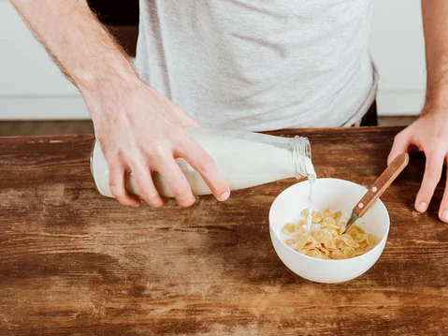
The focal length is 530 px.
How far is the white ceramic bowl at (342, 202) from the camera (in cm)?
80.2
